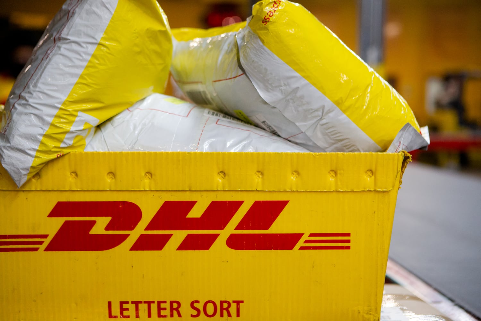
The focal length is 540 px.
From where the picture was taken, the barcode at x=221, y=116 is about 66.7 cm away.
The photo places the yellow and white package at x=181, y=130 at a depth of 63.3 cm.
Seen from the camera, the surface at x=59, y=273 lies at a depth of 58.4 cm.
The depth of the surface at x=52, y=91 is 57.4 cm.
